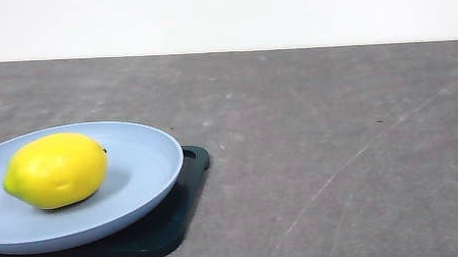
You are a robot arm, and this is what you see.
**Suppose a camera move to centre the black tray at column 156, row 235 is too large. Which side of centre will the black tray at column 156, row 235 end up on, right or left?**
right

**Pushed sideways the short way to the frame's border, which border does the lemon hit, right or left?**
left

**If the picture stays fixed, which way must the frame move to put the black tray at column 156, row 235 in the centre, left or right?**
left

